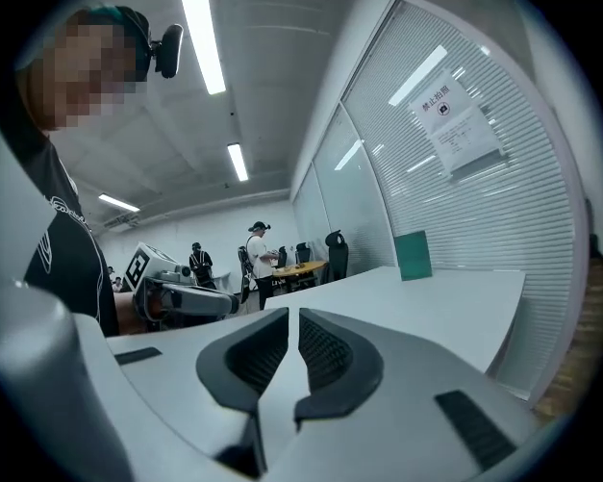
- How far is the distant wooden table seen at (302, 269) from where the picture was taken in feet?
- The camera is 7.5 ft from the distant wooden table seen at (302, 269).
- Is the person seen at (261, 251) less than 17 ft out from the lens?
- Yep.
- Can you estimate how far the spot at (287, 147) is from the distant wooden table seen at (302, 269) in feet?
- Approximately 10.3 ft.
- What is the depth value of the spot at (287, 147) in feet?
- 11.1 ft from the camera.
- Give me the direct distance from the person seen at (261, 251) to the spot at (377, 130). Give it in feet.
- Looks like 7.2 ft.
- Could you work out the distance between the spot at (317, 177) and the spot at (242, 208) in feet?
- That's roughly 9.7 ft.
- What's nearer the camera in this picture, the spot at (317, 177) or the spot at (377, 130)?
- Looks like the spot at (377, 130).
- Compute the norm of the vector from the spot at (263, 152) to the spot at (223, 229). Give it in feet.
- I get 8.4 ft.
